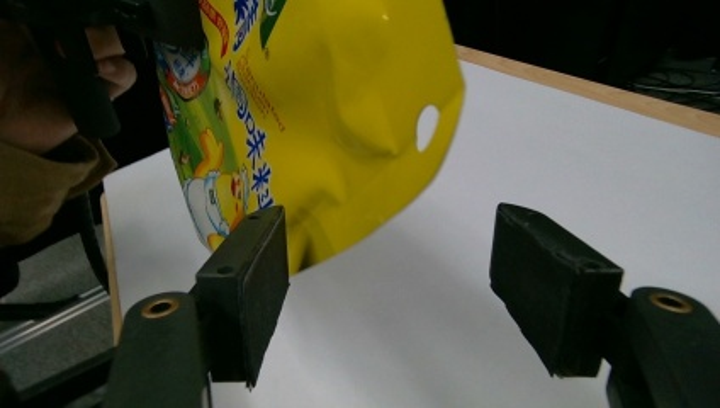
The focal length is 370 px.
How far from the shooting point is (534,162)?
349 mm

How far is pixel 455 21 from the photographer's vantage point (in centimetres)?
146.4

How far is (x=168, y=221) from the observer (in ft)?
1.233

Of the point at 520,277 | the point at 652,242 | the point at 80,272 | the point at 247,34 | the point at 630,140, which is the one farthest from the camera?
the point at 80,272

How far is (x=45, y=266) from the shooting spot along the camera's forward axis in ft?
4.684

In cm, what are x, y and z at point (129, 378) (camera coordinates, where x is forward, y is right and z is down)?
(5.0, -3.2, 2.4)

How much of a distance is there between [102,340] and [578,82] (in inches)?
53.90

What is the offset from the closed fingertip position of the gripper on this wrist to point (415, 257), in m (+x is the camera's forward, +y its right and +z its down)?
(0.176, 0.035, 0.035)

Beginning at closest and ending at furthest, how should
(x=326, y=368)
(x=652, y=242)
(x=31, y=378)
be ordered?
(x=326, y=368)
(x=652, y=242)
(x=31, y=378)

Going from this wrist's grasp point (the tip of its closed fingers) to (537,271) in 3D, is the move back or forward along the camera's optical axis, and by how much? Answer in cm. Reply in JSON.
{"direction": "back", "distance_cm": 3.3}

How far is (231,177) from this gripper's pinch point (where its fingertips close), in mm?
77

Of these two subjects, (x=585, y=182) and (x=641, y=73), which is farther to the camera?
(x=641, y=73)

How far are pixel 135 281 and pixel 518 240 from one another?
13.22 inches

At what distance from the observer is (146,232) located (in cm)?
37.0

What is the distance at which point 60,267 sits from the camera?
4.600 ft

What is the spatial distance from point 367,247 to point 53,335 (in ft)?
4.455

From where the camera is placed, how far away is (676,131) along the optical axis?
34.6 centimetres

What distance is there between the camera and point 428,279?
271mm

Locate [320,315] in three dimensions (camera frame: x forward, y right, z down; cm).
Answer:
(26.4, -2.8, 8.0)

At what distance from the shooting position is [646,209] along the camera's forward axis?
0.285 m

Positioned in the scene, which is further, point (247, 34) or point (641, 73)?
point (641, 73)

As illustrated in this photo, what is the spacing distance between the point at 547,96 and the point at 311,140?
0.408 meters

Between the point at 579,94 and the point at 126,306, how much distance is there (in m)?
0.530

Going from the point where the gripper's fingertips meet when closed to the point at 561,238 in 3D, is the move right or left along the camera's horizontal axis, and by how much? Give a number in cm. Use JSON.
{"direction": "right", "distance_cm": 3.4}

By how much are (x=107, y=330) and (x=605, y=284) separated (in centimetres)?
140.5

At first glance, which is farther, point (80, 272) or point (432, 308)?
point (80, 272)

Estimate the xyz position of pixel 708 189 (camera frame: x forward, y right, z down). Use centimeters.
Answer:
(28.9, 27.6, -1.1)
